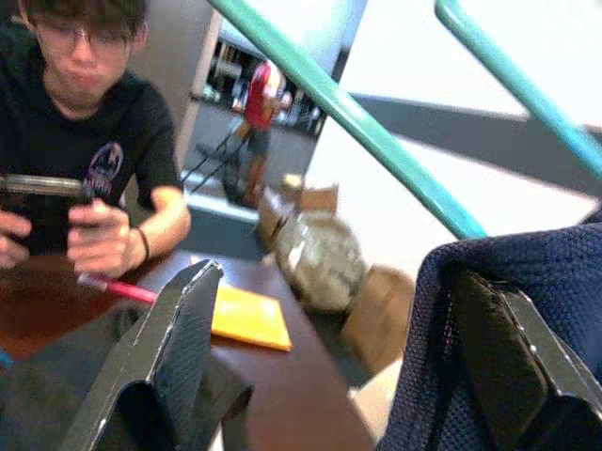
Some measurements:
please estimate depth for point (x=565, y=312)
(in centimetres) Roughly 9.6 cm
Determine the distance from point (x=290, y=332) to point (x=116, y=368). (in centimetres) Roughly 51.8 cm
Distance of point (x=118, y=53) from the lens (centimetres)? Roughly 64.0 cm
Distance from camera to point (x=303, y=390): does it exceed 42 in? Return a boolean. False
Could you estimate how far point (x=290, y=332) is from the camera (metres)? Roughly 0.567 m
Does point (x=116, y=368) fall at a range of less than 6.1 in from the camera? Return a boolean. True
